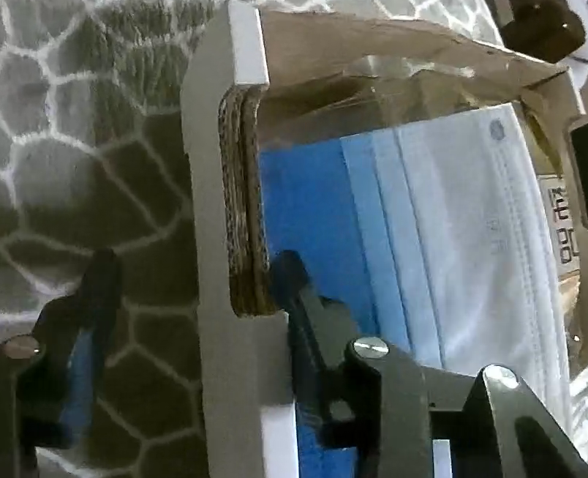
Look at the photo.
direct distance the surface at 416,174–the surface at 200,176	6.5 centimetres
the surface at 205,351 camera distance	14.1 centimetres
depth to the surface at 256,417	9.7 centimetres
camera-to-surface at 396,41 distance	13.8 centimetres
the surface at 256,417 distance from the surface at 208,75	9.1 centimetres
the surface at 416,174 camera range	12.9 centimetres
the surface at 208,75 range from camera	11.9 centimetres
